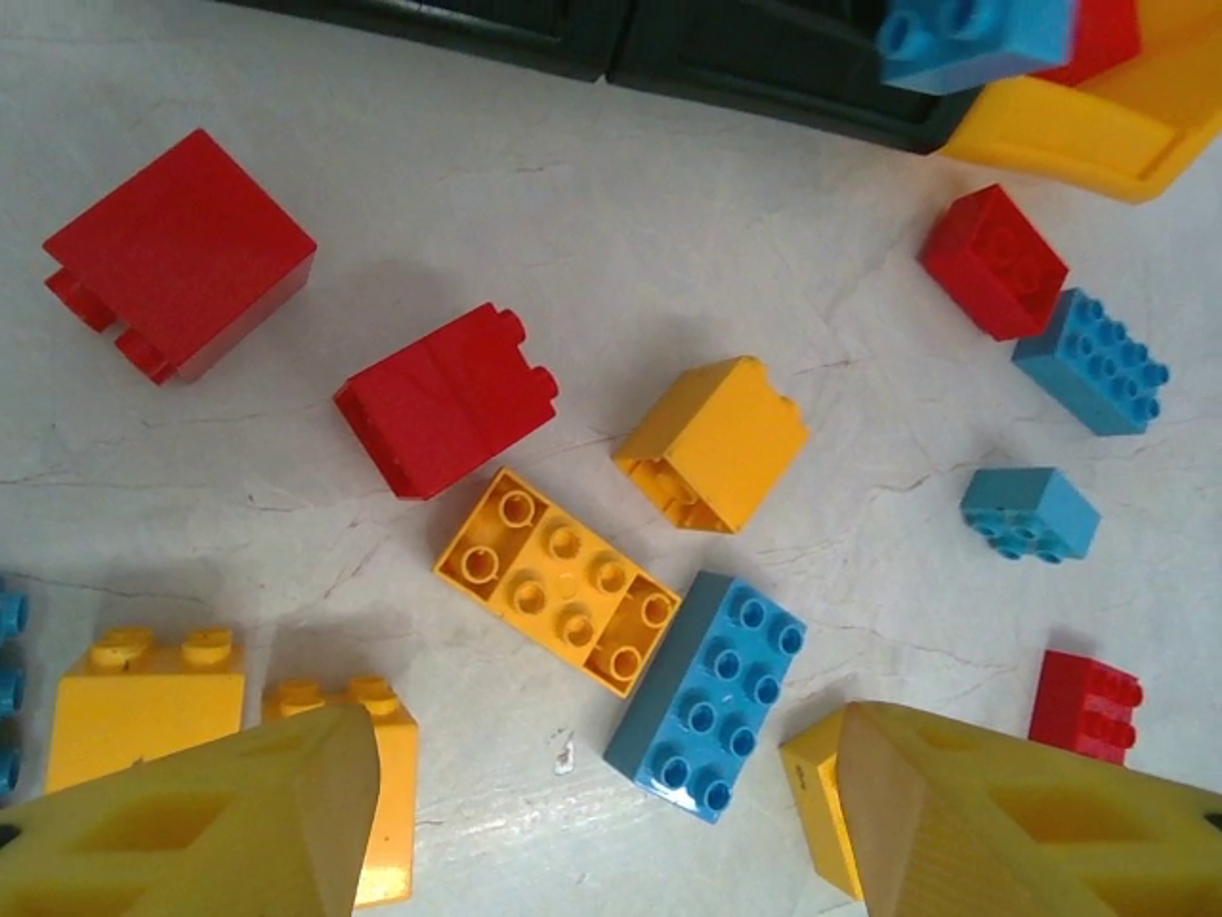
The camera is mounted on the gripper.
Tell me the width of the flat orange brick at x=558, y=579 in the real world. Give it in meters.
0.031 meters
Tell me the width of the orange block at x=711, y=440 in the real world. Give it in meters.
0.050 meters
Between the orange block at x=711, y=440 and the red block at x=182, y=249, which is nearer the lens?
the red block
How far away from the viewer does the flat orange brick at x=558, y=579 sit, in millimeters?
192 millimeters
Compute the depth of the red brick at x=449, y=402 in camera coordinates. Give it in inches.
6.7 inches
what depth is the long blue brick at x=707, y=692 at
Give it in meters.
0.211 meters
